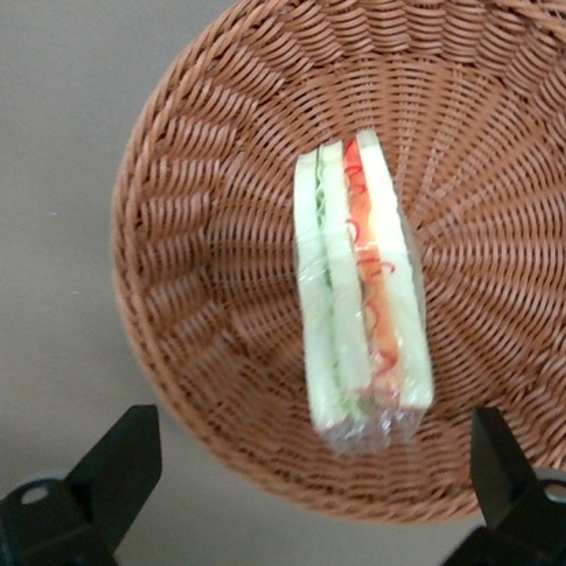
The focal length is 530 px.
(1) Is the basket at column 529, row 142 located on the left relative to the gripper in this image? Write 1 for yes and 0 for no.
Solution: 0
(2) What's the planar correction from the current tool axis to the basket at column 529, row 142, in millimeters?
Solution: Right: 109 millimeters, up: 86 millimeters
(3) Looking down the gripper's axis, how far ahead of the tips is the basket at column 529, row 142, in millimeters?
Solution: Approx. 150 millimeters
